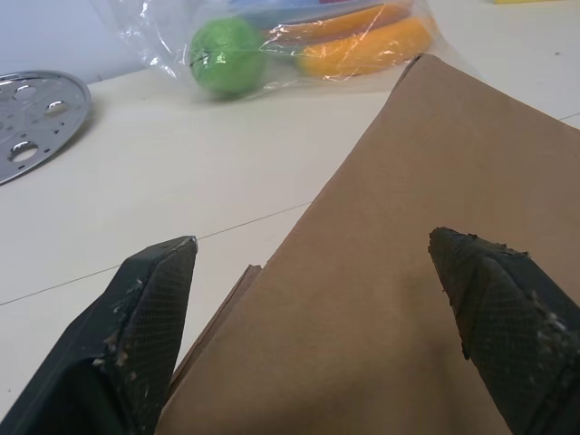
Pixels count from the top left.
- How far does pixel (458,178) lie from the point of view of this shot? No need to be exact.
- 14 cm
- please estimate depth for pixel (411,229)
No need to be exact.
- 12 cm
- Say whether pixel (191,52) sits closer to the lens than pixel (536,277) does. Return a boolean.
- false
- Report the depth value at pixel (363,72). No need to be exact.
- 36 cm
